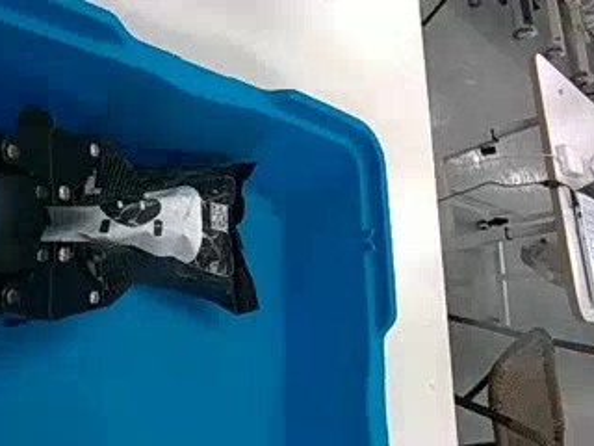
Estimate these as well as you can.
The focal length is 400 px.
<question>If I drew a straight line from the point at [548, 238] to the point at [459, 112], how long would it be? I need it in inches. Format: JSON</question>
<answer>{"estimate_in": 47.4}</answer>
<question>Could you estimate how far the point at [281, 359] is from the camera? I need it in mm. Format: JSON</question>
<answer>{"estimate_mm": 266}</answer>
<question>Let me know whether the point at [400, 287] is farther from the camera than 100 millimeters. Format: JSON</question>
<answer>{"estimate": true}</answer>
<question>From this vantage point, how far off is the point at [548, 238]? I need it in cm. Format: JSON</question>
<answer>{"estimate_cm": 127.0}</answer>
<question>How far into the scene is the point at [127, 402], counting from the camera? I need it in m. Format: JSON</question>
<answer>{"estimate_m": 0.201}</answer>
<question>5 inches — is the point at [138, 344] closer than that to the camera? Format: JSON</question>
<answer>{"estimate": false}</answer>
